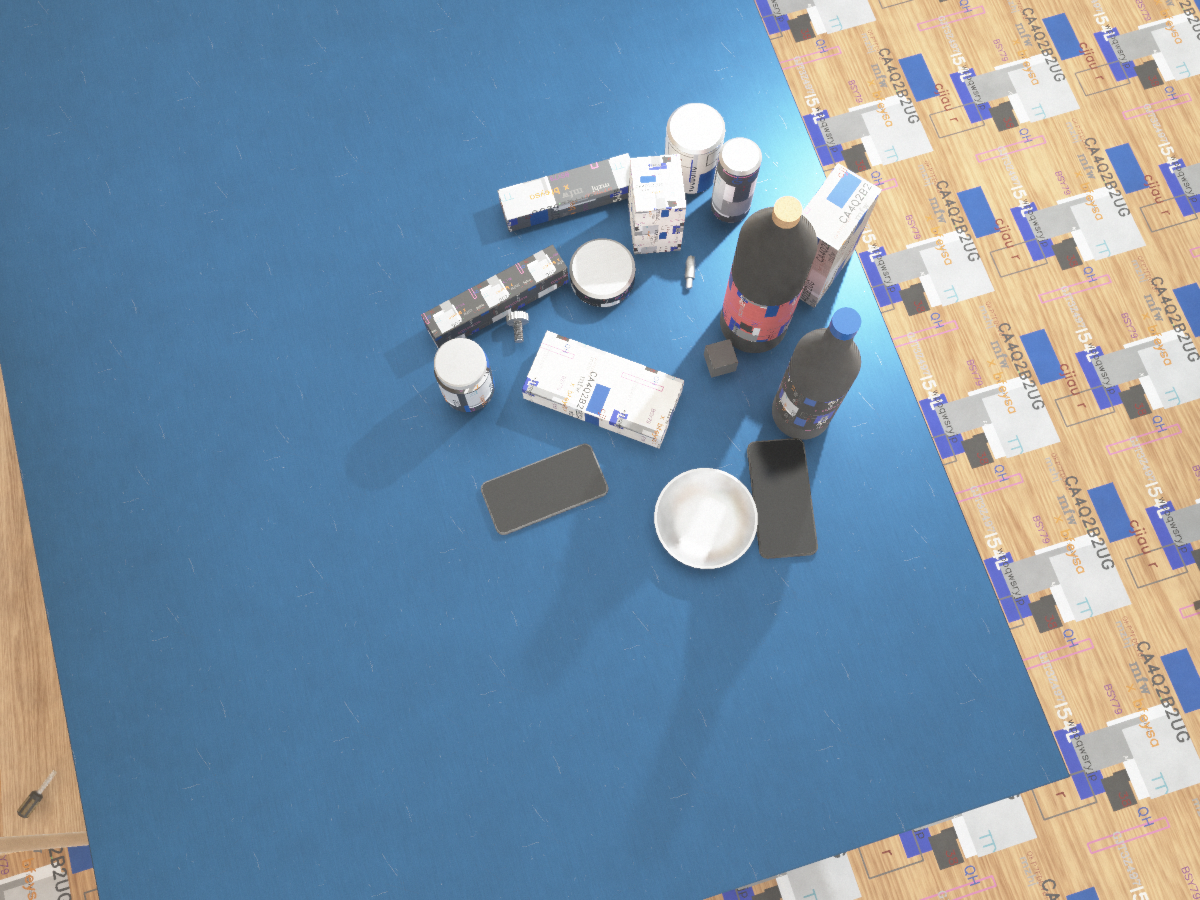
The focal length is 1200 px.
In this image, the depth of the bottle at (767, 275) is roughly 132 centimeters.
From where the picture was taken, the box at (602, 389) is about 150 centimeters away.
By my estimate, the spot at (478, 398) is 149 centimeters from the camera.
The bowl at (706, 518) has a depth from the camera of 148 centimeters.
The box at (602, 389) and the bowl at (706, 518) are 21 centimeters apart.
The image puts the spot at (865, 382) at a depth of 154 centimeters.
